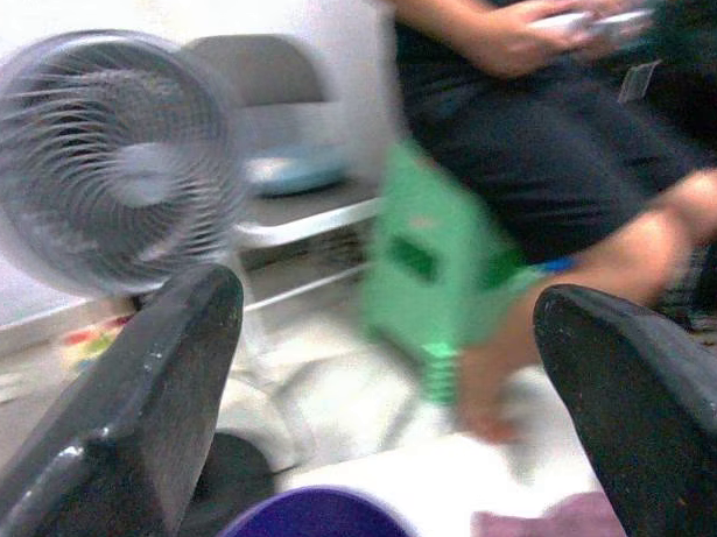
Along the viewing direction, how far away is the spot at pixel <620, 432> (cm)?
7.4 centimeters from the camera.
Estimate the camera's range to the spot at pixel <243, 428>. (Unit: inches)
I'd say 38.7 inches.
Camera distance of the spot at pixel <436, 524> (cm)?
82.4 centimeters from the camera.
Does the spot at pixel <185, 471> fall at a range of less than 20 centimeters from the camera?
yes
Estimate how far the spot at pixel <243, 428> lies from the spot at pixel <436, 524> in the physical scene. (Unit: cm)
42.5 centimeters or so.
